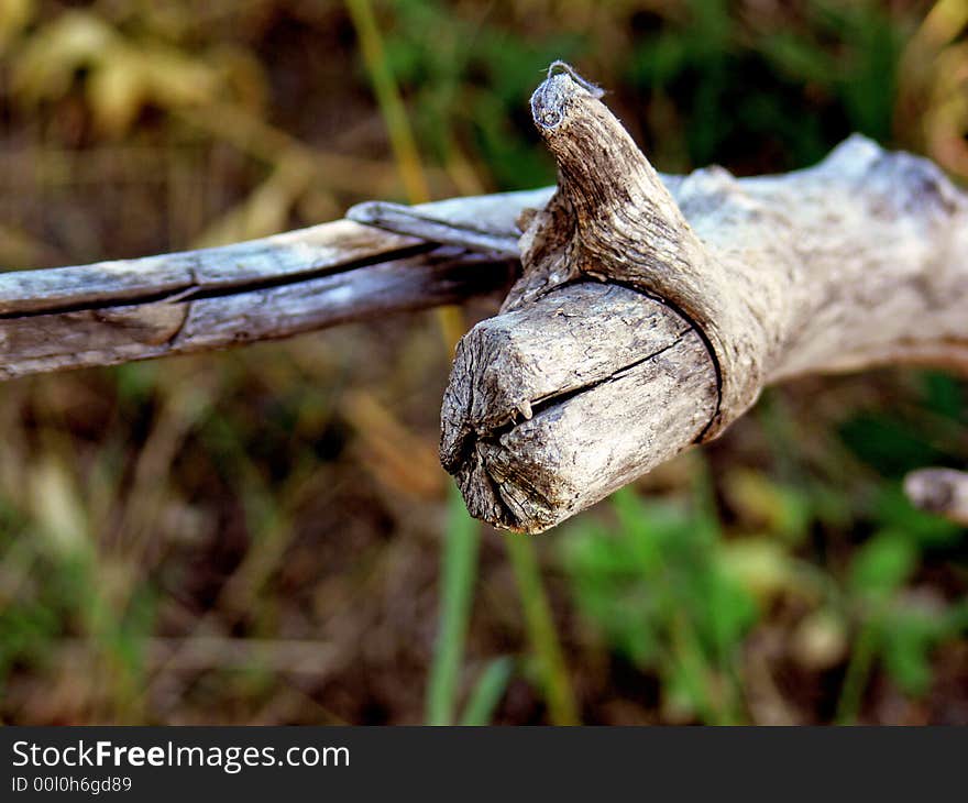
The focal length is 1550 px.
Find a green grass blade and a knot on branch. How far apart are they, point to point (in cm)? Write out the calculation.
Green grass blade: at (541, 631), depth ~ 36.7 cm
Knot on branch: at (638, 237), depth ~ 26.3 cm
Difference in the image plane ~ 8.3 cm
Depth difference = 36.7 - 26.3 = 10.4 cm
Distance = sqrt(difference in the image plane**2 + depth difference**2) = sqrt(8.3**2 + 10.4**2) = 13.3 cm
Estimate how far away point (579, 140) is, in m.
0.25
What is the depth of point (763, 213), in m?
0.30
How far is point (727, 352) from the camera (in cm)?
26.9
